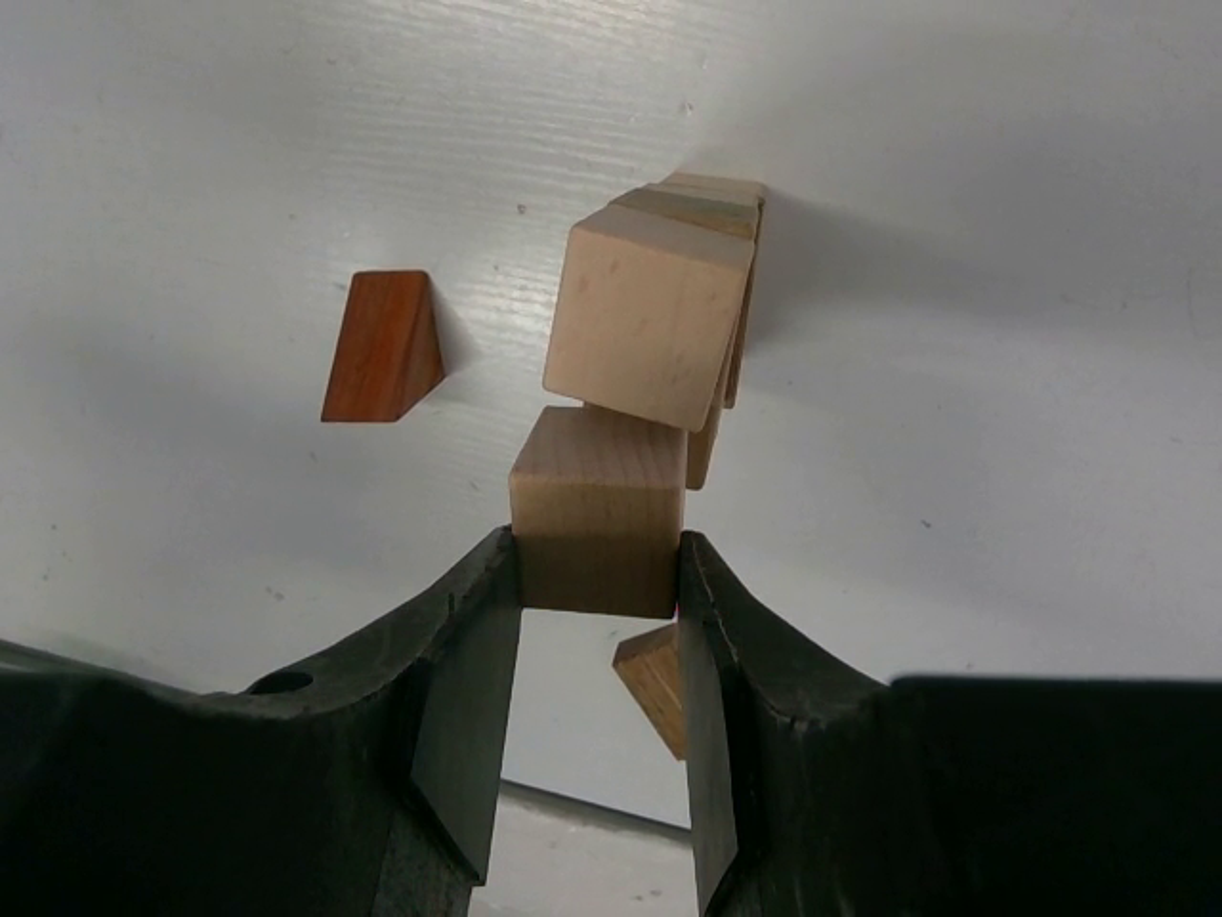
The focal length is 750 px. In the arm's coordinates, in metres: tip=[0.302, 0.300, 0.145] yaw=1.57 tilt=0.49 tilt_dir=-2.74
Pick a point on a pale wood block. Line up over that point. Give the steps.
Pale wood block: at (596, 512)
Spot straight below the gripper: (599, 547)
Gap right in the image: about 0.003 m
Gap up in the image: about 0.016 m
Image right, in the arm's axes = (cos(yaw), sin(yaw)) = (cos(1.57), sin(1.57)) = (0.001, 1.000)
Image up, in the arm's axes = (-sin(yaw), cos(yaw)) = (-1.000, 0.001)
Move = gap right * image right + gap up * image up = 0.003 * (0.001, 1.000) + 0.016 * (-1.000, 0.001) = (-0.016, 0.003) m
New position = tip + move = (0.302, 0.300) + (-0.016, 0.003) = (0.286, 0.303) m
Length of the move = sqrt((-0.016)^2 + 0.003^2) = 0.016 m
Lined up already (within 0.02 m)? 0.016 < 0.02, so yes
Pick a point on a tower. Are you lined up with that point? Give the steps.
Tower: at (650, 316)
Spot straight below the gripper: (599, 547)
Gap right in the image: about 0.010 m
Gap up in the image: about 0.048 m
Image right, in the arm's axes = (cos(yaw), sin(yaw)) = (cos(1.57), sin(1.57)) = (0.001, 1.000)
Image up, in the arm's axes = (-sin(yaw), cos(yaw)) = (-1.000, 0.001)
Move = gap right * image right + gap up * image up = 0.010 * (0.001, 1.000) + 0.048 * (-1.000, 0.001) = (-0.048, 0.010) m
New position = tip + move = (0.302, 0.300) + (-0.048, 0.010) = (0.254, 0.310) m
Length of the move = sqrt((-0.048)^2 + 0.010^2) = 0.049 m
Lined up (within 0.02 m)? 0.049 >= 0.02, so no
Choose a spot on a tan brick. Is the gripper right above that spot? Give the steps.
Tan brick: at (653, 684)
Spot straight below the gripper: (599, 547)
Gap right in the image: about -0.010 m (as if seen from straight overhead; perspective puts the point's pixel right of the landing spot)
Gap up in the image: about -0.142 m
Image right, in the arm's axes = (cos(yaw), sin(yaw)) = (cos(1.57), sin(1.57)) = (0.001, 1.000)
Image up, in the arm's axes = (-sin(yaw), cos(yaw)) = (-1.000, 0.001)
Move = gap right * image right + gap up * image up = -0.010 * (0.001, 1.000) + (-0.142) * (-1.000, 0.001) = (0.142, -0.010) m
New position = tip + move = (0.302, 0.300) + (0.142, -0.010) = (0.444, 0.290) m
Length of the move = sqrt(0.142^2 + (-0.010)^2) = 0.142 m
Lined up (within 0.02 m)? 0.142 >= 0.02, so no
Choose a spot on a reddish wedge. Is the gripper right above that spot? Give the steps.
Reddish wedge: at (384, 348)
Spot straight below the gripper: (599, 547)
Gap right in the image: about -0.105 m
Gap up in the image: about 0.003 m
Image right, in the arm's axes = (cos(yaw), sin(yaw)) = (cos(1.57), sin(1.57)) = (0.001, 1.000)
Image up, in the arm's axes = (-sin(yaw), cos(yaw)) = (-1.000, 0.001)
Move = gap right * image right + gap up * image up = -0.105 * (0.001, 1.000) + 0.003 * (-1.000, 0.001) = (-0.003, -0.105) m
New position = tip + move = (0.302, 0.300) + (-0.003, -0.105) = (0.299, 0.195) m
Length of the move = sqrt((-0.003)^2 + (-0.105)^2) = 0.105 m
Lined up (within 0.02 m)? 0.105 >= 0.02, so no
